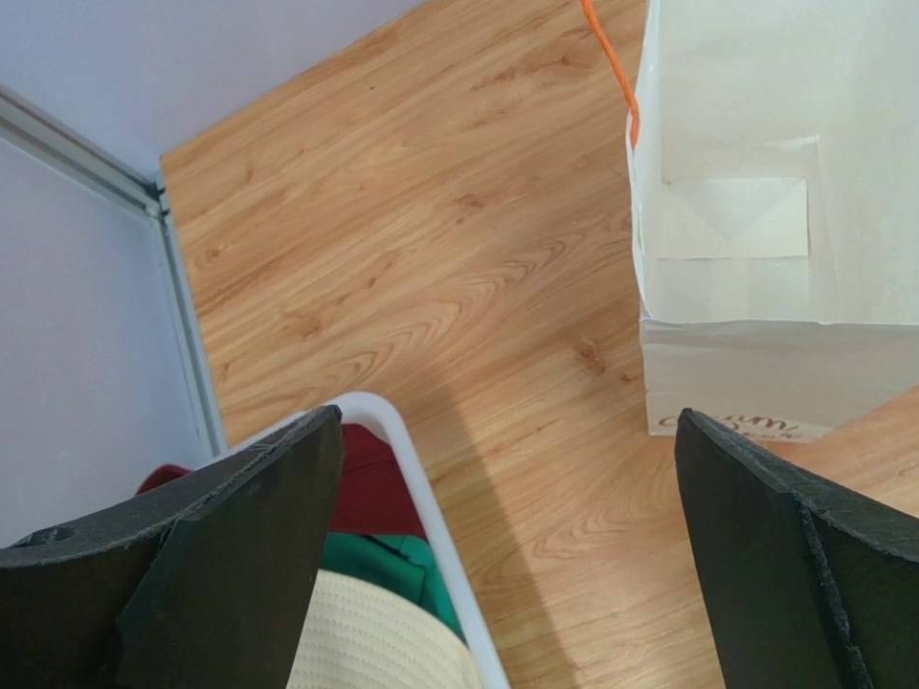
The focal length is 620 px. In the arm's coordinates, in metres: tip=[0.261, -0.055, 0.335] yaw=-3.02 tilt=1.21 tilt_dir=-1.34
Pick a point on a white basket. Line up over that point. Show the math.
White basket: at (368, 410)
Going straight down, the gripper lands at: (631, 514)
Gap right in the picture ≈ -0.157 m
Gap up in the picture ≈ 0.060 m
Picture right, in the arm's axes = (cos(yaw), sin(yaw)) = (cos(-3.02), sin(-3.02)) = (-0.993, -0.121)
Picture up, in the arm's axes = (-sin(yaw), cos(yaw)) = (0.121, -0.993)
Move = gap right × picture right + gap up × picture up = -0.157 × (-0.993, -0.121) + 0.060 × (0.121, -0.993) = (0.163, -0.041) m
New position = tip + move = (0.261, -0.055) + (0.163, -0.041) = (0.424, -0.096) m
Length of the move = √(0.163² + (-0.041)²) = 0.168 m
Already lined up (within 0.02 m)? 0.168 ≥ 0.02, so no
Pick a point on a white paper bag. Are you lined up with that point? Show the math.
White paper bag: at (835, 256)
Going straight down, the gripper lands at: (631, 514)
Gap right in the picture ≈ 0.146 m
Gap up in the picture ≈ 0.158 m
Picture right, in the arm's axes = (cos(yaw), sin(yaw)) = (cos(-3.02), sin(-3.02)) = (-0.993, -0.121)
Picture up, in the arm's axes = (-sin(yaw), cos(yaw)) = (0.121, -0.993)
Move = gap right × picture right + gap up × picture up = 0.146 × (-0.993, -0.121) + 0.158 × (0.121, -0.993) = (-0.126, -0.175) m
New position = tip + move = (0.261, -0.055) + (-0.126, -0.175) = (0.135, -0.230) m
Length of the move = √((-0.126)² + (-0.175)²) = 0.216 m
Lined up (within 0.02 m)? 0.216 ≥ 0.02, so no
